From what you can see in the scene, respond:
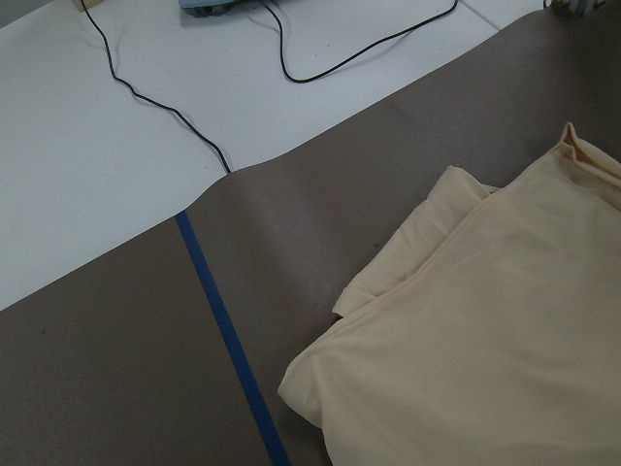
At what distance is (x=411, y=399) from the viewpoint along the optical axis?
0.266 metres

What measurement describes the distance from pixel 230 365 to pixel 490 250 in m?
0.188

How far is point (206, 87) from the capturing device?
1.986 feet

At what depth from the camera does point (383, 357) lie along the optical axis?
0.919ft

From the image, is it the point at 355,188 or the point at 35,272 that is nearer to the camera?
the point at 355,188

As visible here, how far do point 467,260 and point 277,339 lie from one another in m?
0.137

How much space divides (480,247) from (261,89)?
0.382 metres

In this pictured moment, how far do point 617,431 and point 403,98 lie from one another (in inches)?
10.77

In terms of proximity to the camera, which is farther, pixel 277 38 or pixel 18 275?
pixel 277 38

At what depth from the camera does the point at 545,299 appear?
0.902 feet

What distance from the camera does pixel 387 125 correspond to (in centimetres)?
36.8

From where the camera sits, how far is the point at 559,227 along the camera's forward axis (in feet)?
0.967

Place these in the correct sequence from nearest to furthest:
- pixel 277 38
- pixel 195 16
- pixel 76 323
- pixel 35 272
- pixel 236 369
pixel 236 369, pixel 76 323, pixel 35 272, pixel 277 38, pixel 195 16

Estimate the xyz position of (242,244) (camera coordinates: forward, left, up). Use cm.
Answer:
(34.5, 5.3, -0.6)

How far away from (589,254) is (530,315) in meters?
0.056

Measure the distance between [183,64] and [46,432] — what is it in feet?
1.650

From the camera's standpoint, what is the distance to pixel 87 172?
0.577 m

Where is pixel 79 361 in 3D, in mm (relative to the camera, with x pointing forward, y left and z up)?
(329, 169, -92)

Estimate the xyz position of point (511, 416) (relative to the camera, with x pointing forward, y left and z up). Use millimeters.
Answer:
(249, -111, -100)

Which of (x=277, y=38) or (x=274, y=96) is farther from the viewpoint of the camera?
(x=277, y=38)

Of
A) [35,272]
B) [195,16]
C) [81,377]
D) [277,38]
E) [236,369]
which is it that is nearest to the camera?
[236,369]

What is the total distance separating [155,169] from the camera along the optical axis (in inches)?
21.78

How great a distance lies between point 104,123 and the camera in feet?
2.024
